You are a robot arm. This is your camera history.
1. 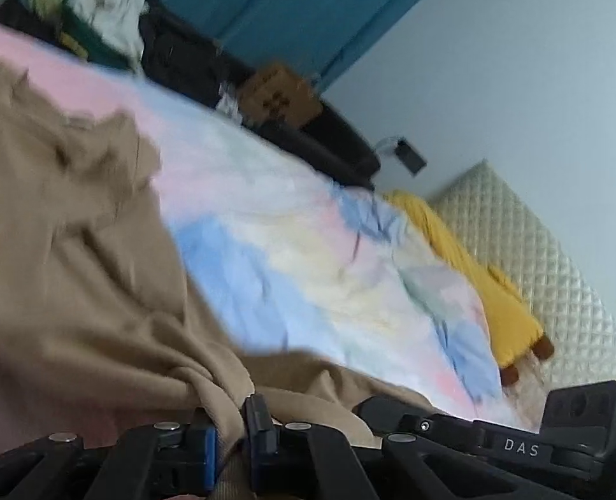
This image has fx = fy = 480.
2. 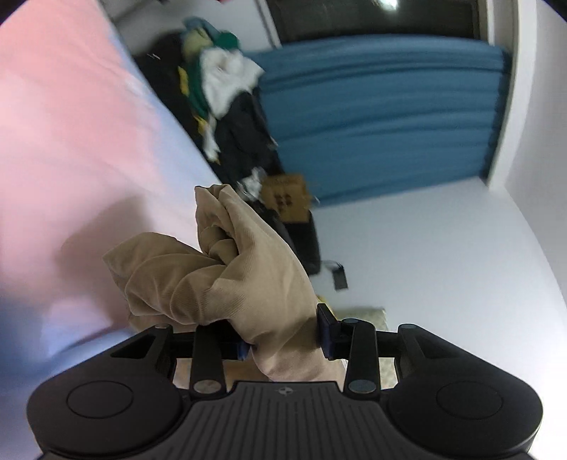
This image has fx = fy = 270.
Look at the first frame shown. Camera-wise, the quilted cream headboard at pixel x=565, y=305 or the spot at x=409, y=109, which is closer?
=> quilted cream headboard at pixel x=565, y=305
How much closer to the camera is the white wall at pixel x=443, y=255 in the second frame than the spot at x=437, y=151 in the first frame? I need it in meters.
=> 0.46
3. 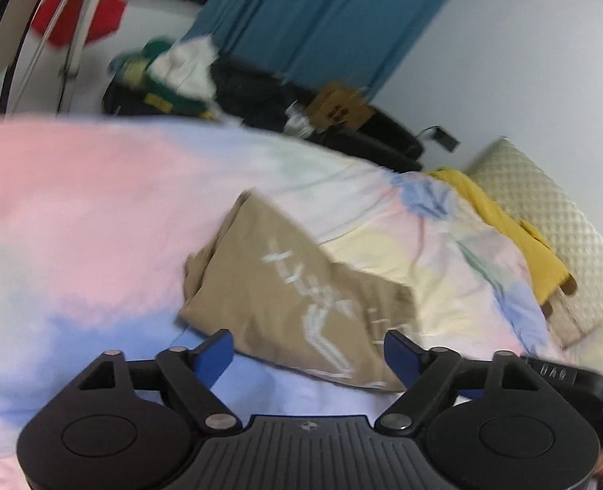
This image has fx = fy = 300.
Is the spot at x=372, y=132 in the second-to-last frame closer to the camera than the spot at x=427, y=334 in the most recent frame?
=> No.
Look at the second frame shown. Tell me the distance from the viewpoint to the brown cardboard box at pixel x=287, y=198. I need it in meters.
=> 1.65
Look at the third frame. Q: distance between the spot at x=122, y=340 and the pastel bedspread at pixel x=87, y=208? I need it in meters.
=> 0.18
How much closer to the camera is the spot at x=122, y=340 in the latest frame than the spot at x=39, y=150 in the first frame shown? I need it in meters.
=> 0.20
